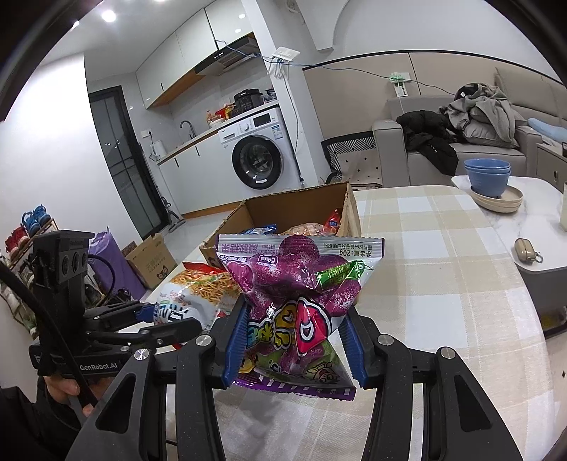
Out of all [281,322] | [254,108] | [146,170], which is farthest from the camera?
[146,170]

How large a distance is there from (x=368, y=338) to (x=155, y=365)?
3.48 inches

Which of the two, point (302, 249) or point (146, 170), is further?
point (146, 170)

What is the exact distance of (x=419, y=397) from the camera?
0.150 meters

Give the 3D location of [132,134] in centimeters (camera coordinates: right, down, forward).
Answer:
(-219.1, -151.5, 207.5)

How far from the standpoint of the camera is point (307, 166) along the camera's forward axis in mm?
1891

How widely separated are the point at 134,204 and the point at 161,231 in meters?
0.576

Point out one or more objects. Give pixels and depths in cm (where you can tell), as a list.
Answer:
- box (350, 209)
- plate (509, 201)
- small key pouch (526, 249)
- purple snack bag (293, 283): 10.3 cm

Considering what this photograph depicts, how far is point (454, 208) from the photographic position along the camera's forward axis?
0.389 metres

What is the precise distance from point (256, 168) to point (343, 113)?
1.064m

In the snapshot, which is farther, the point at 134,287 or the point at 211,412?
the point at 134,287

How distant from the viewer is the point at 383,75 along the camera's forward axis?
149.6 centimetres

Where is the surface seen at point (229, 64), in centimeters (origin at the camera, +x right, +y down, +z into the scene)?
(-74.1, -212.7, 182.5)

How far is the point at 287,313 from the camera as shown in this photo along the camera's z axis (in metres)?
0.107

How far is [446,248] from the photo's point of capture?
30.6 centimetres

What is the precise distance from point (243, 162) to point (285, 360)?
2.106 metres

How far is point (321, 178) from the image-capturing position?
6.646 ft

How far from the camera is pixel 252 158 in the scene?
2.000 meters
